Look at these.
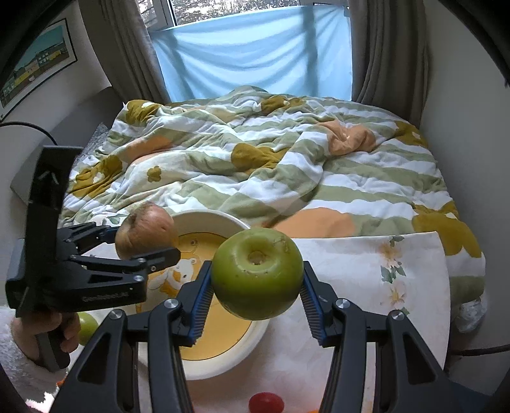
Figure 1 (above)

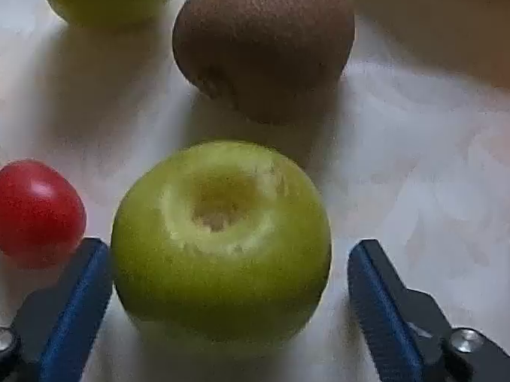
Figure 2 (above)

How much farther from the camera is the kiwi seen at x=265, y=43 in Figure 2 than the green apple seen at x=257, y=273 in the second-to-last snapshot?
3.2cm.

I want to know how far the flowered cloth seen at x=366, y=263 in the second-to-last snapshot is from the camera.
20.4cm.

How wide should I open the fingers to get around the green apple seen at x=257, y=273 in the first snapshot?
4.8cm.

